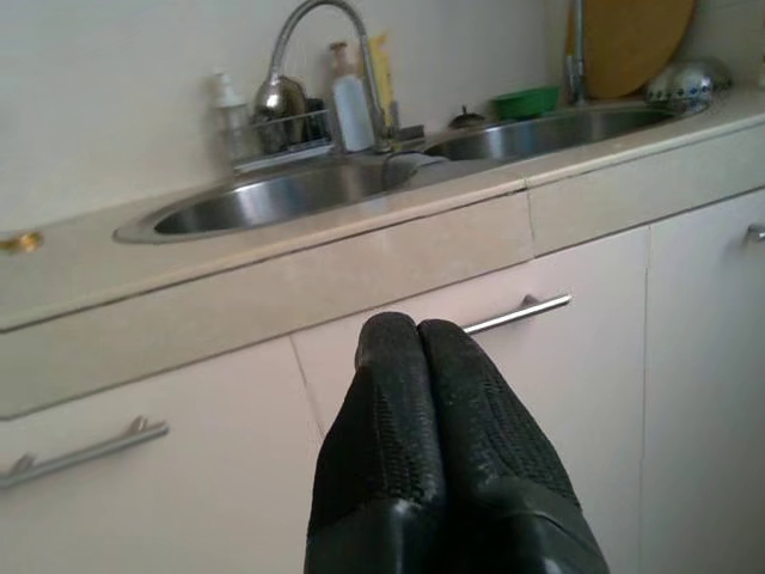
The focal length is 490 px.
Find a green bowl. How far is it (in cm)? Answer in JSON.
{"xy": [527, 103], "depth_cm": 88.5}
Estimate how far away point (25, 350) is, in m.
0.358
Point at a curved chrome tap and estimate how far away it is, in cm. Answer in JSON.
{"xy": [279, 52], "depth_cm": 66.8}
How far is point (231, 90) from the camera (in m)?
0.806
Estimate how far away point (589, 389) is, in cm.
55.7
